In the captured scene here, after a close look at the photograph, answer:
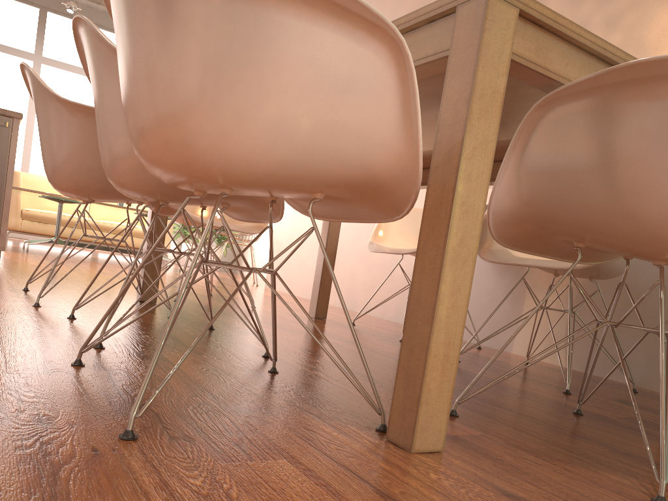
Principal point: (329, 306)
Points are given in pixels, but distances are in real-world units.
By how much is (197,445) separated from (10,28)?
8.64 metres

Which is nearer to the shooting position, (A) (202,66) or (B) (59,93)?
(A) (202,66)

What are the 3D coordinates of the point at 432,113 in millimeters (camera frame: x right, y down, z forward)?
(298, -563, 1676)

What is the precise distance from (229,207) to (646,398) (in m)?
1.64

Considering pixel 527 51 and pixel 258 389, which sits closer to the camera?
pixel 527 51

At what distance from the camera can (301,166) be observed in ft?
3.26

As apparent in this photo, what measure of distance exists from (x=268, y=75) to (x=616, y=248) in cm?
76

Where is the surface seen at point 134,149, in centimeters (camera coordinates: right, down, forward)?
(-36, -29, 107)

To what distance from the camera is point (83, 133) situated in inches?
80.3

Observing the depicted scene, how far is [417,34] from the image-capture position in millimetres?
1120

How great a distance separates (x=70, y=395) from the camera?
1030mm

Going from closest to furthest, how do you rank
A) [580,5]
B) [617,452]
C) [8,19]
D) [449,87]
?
[449,87] → [617,452] → [580,5] → [8,19]

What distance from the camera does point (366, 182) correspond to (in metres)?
1.07

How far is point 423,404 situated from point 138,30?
0.78 metres

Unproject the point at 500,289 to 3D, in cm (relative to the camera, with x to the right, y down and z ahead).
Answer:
(91, -9, 309)

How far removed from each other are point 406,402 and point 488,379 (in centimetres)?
103

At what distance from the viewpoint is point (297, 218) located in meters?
5.14

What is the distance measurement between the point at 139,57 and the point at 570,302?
168 cm

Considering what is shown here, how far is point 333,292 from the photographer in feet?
14.8

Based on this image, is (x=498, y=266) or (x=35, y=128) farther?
(x=35, y=128)

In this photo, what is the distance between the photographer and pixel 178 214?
3.94ft

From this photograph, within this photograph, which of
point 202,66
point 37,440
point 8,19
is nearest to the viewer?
point 37,440

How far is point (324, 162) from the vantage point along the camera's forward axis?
1004 mm
